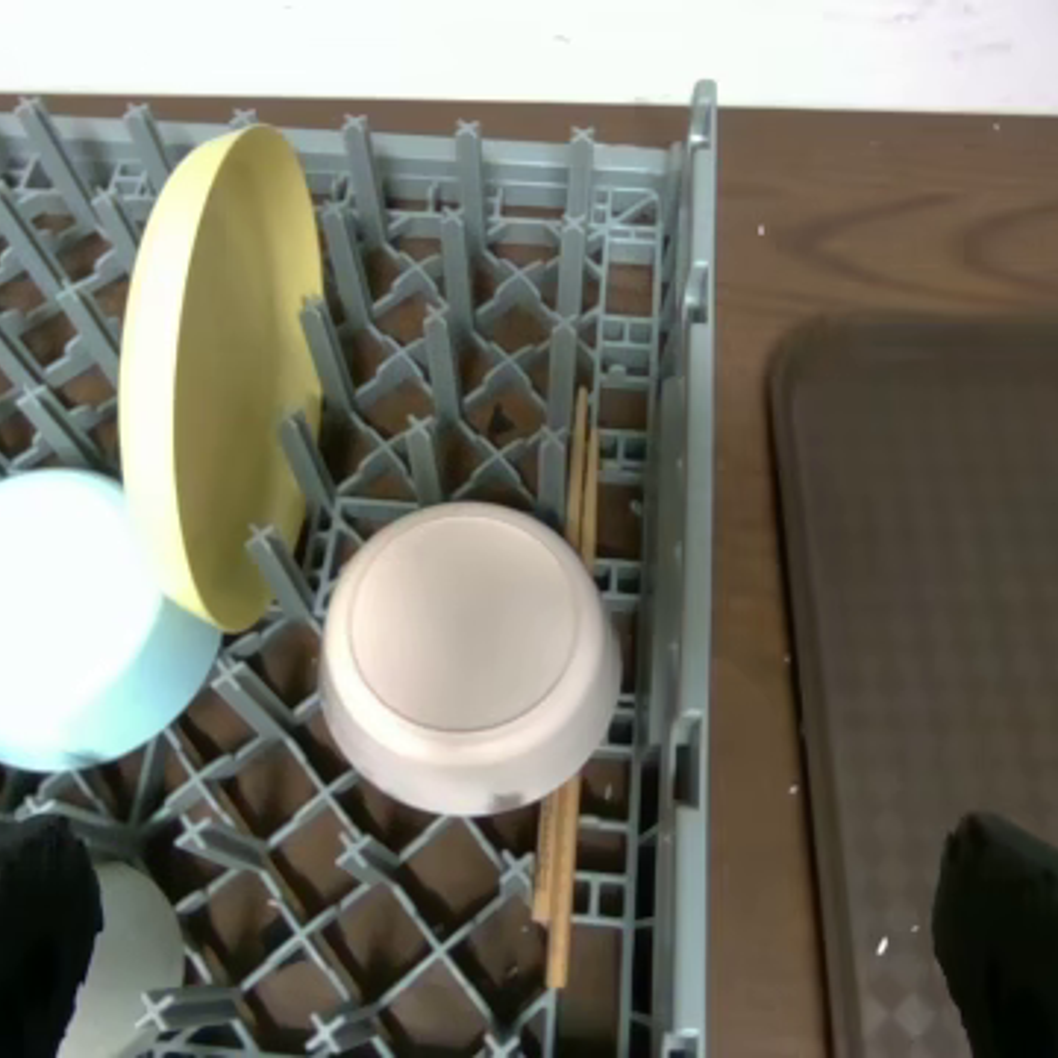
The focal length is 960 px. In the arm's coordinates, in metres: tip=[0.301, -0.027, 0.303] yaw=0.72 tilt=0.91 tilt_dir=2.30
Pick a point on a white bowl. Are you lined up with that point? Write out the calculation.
White bowl: pixel (471, 648)
Spot straight below the gripper: (496, 965)
Offset right in the picture: about -0.010 m
Offset up in the picture: about 0.099 m
Picture right, in the arm's axes = (cos(yaw), sin(yaw)) = (cos(0.72), sin(0.72)) = (0.752, 0.659)
Picture up, in the arm's axes = (-sin(yaw), cos(yaw)) = (-0.659, 0.752)
Move = offset right * picture right + offset up * picture up = -0.010 * (0.752, 0.659) + 0.099 * (-0.659, 0.752) = (-0.073, 0.068) m
New position = tip + move = (0.301, -0.027) + (-0.073, 0.068) = (0.228, 0.041) m
Distance to move = sqrt((-0.073)^2 + 0.068^2) = 0.100 m
Lined up (within 0.02 m)? 0.100 >= 0.02, so no
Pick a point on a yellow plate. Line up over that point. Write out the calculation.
Yellow plate: pixel (230, 268)
Spot straight below the gripper: (496, 965)
Offset right in the picture: about -0.100 m
Offset up in the picture: about 0.226 m
Picture right, in the arm's axes = (cos(yaw), sin(yaw)) = (cos(0.72), sin(0.72)) = (0.752, 0.659)
Picture up, in the arm's axes = (-sin(yaw), cos(yaw)) = (-0.659, 0.752)
Move = offset right * picture right + offset up * picture up = -0.100 * (0.752, 0.659) + 0.226 * (-0.659, 0.752) = (-0.224, 0.104) m
New position = tip + move = (0.301, -0.027) + (-0.224, 0.104) = (0.077, 0.077) m
Distance to move = sqrt((-0.224)^2 + 0.104^2) = 0.247 m
Already lined up (within 0.02 m)? 0.247 >= 0.02, so no
